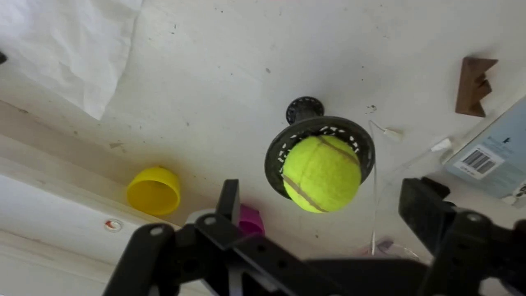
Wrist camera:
[INFO] the tennis ball seen at (x=322, y=173) - width: 0.059 meters.
[INFO] the yellow bowl seen at (x=154, y=188) distance to camera: 0.366 meters.
[INFO] the tennis ball seen at (x=322, y=173) distance from lens: 0.218 meters.
